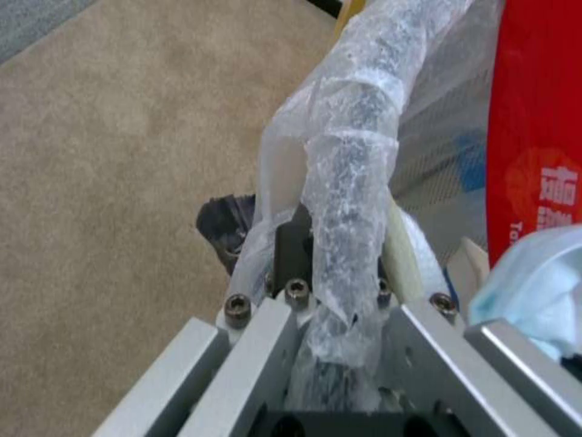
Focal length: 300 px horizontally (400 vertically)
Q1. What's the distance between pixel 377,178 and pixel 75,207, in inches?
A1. 19.8 in.

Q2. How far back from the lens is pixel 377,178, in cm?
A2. 10.6 cm.

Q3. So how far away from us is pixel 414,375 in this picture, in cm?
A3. 8.5 cm.

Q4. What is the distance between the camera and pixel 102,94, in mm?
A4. 572 mm.

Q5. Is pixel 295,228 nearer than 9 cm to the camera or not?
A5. No.

